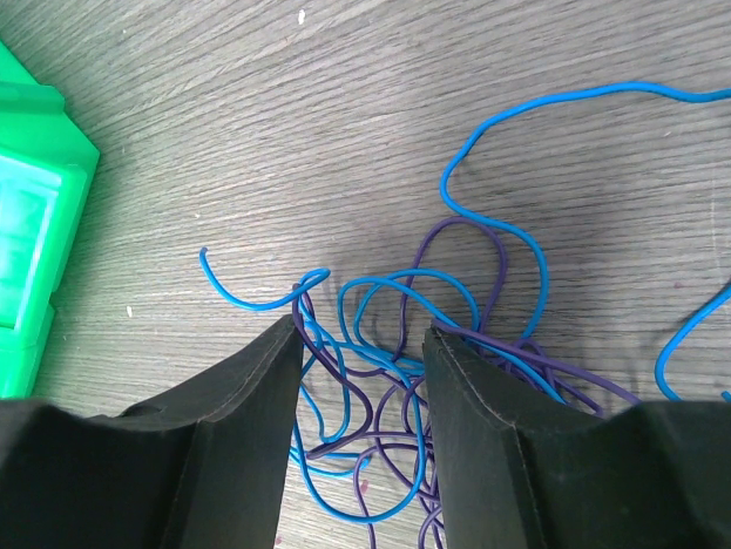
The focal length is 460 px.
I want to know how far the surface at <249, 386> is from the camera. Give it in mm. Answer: Close to 90 mm.
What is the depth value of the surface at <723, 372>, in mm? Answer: It's 114 mm away.
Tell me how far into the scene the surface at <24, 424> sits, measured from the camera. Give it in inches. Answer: I'd say 1.4 in.
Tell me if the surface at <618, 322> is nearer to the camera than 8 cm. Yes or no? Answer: no
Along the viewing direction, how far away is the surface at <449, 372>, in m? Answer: I'd say 0.100 m.
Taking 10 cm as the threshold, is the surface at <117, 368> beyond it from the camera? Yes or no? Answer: yes
